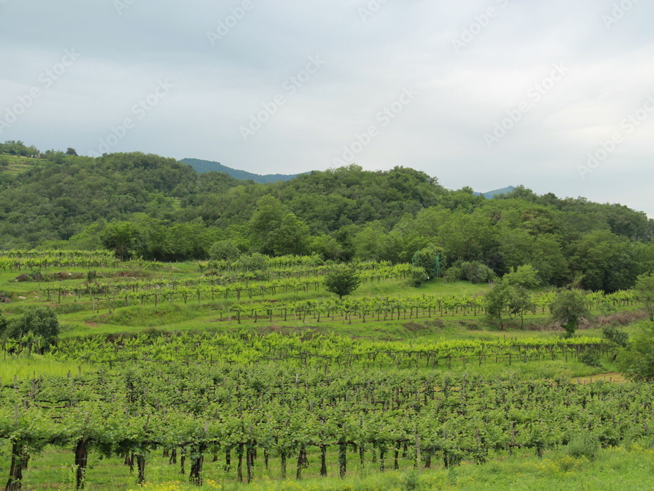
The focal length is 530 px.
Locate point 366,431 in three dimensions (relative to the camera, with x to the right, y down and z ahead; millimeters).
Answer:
(1332, 6247, 17646)

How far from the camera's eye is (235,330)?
41900 mm

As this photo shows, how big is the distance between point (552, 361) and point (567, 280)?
40594mm

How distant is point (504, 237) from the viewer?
77.8 m

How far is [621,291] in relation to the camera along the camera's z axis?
214 ft

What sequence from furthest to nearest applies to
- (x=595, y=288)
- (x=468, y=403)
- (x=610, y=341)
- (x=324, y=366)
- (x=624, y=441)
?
(x=595, y=288), (x=610, y=341), (x=324, y=366), (x=468, y=403), (x=624, y=441)

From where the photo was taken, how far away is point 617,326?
51.9 meters

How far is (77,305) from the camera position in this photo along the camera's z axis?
45.8 m

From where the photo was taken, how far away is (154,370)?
93.3 feet

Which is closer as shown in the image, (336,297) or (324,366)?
(324,366)

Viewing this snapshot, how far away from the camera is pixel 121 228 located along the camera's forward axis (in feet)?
219

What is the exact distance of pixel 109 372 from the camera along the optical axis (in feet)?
94.7

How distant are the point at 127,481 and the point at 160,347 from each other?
67.1 feet

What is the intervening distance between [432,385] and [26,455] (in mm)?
19709

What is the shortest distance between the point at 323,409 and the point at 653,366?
25898 millimetres

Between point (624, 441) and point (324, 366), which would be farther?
point (324, 366)

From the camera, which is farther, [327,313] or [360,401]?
[327,313]

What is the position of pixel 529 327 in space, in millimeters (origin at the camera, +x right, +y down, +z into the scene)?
(19748, 8055, 51440)

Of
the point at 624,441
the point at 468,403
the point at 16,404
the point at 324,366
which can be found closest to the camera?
the point at 16,404

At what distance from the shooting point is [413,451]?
63.2 feet

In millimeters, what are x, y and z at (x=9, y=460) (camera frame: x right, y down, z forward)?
(-10579, 7171, 17493)

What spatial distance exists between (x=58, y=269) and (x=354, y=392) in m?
42.3

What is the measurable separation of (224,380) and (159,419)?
9176 millimetres
